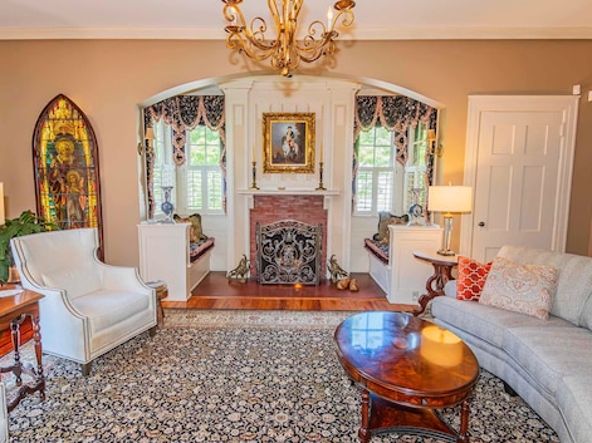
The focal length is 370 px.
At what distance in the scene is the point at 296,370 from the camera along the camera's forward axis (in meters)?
2.77

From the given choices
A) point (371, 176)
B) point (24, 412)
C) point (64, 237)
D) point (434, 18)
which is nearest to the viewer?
point (24, 412)

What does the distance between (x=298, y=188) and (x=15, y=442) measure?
13.7ft

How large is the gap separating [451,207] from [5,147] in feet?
15.9

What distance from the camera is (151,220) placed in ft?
14.3

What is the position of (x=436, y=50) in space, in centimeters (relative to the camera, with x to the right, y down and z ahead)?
(151, -184, 401)

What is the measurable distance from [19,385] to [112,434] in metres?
0.91

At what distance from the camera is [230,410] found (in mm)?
2289

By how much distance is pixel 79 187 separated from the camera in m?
4.15

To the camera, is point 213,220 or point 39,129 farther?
point 213,220

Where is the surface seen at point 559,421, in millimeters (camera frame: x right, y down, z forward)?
(1390, 1055, 1980)

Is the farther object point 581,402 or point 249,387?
point 249,387

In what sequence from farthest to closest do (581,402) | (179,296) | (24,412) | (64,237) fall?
1. (179,296)
2. (64,237)
3. (24,412)
4. (581,402)

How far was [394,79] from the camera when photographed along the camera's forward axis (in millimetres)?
4043

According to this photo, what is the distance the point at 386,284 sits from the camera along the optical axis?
473cm

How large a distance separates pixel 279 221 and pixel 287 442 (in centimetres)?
364

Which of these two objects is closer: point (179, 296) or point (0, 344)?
point (0, 344)

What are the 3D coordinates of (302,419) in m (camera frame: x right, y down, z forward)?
(0.04, 1.20, 2.22)

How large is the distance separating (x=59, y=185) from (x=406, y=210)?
4.81 meters

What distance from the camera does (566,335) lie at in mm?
2368

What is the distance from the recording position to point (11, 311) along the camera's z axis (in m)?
2.19

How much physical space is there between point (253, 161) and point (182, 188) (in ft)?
4.55

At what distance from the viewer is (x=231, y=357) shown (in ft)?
9.73
